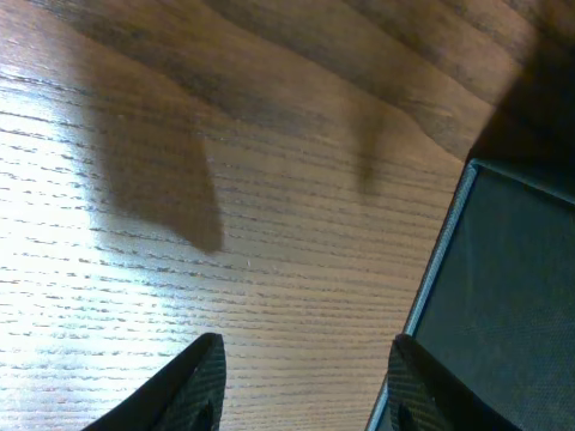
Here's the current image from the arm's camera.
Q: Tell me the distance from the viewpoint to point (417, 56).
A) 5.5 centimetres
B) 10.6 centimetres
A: B) 10.6 centimetres
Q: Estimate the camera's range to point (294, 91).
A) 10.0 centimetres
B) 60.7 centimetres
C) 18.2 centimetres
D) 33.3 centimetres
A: A) 10.0 centimetres
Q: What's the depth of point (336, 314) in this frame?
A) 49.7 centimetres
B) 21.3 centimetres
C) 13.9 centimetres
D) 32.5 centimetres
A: C) 13.9 centimetres
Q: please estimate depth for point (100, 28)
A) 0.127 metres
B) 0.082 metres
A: B) 0.082 metres
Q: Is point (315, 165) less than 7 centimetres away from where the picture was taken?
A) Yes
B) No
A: B) No
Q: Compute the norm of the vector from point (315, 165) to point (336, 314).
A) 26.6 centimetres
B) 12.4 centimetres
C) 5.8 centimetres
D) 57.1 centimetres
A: C) 5.8 centimetres
